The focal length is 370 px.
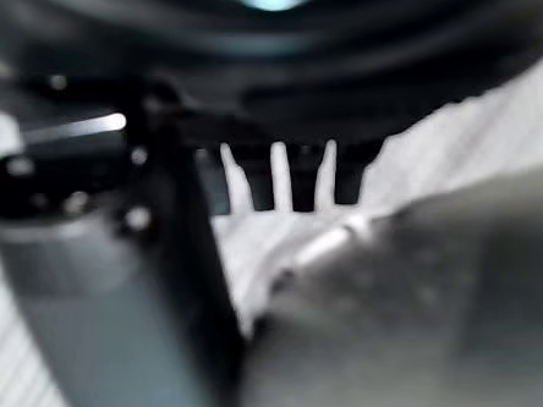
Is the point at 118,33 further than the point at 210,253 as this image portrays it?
No

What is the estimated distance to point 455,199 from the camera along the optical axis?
3.01 inches

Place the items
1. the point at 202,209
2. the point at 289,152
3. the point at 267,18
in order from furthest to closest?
the point at 289,152, the point at 202,209, the point at 267,18

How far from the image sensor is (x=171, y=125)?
6.4 cm

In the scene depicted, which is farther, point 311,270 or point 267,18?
point 311,270

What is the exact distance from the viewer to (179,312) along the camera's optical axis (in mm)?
61

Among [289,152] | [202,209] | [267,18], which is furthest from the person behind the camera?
[289,152]

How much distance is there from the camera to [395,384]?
0.081 meters

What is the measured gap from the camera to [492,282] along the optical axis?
0.083 m

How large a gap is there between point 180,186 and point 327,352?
62 mm

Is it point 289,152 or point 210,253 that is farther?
point 289,152

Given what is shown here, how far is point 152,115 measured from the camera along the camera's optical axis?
0.197 feet

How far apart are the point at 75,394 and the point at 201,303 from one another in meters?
0.026

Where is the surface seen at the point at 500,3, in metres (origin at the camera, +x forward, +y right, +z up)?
(0.048, 0.030, 0.026)

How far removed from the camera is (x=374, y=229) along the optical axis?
0.086m

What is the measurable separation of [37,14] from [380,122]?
0.051 meters

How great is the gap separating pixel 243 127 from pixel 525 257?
70 millimetres

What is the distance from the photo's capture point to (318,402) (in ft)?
0.296

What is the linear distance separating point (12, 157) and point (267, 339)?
5.7cm

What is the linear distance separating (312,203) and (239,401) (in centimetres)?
8.9

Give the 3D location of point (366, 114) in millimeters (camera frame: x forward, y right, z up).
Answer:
(62, 16, 15)

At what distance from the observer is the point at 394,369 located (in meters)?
0.083

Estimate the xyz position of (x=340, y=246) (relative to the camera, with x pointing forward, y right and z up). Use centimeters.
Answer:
(9.1, 1.7, -1.1)
